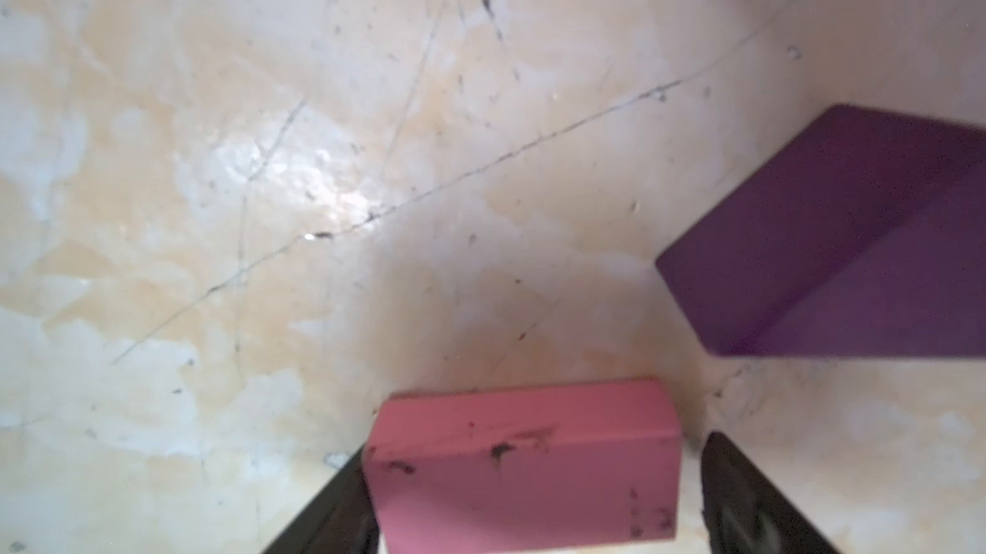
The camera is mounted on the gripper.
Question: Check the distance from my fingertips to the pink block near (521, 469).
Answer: 21 mm.

